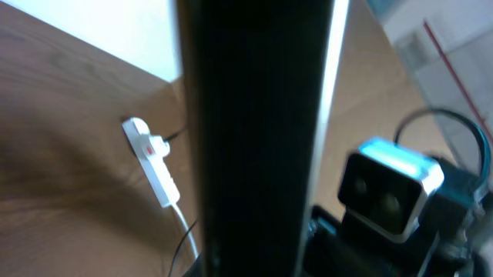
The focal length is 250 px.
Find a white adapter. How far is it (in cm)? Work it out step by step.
Position in the image: (151, 148)
Opposite edges: (136, 118), (177, 200)
Span in the image = sqrt((177 - 136)^2 + (200 - 118)^2) = 92 px
True span ≈ 20.8 cm
Distance = focal length * true span / span in the image = 250 * 20.8 / 92 = 56.5 cm
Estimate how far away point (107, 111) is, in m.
0.52
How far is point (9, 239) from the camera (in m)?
0.26
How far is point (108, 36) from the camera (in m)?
0.58
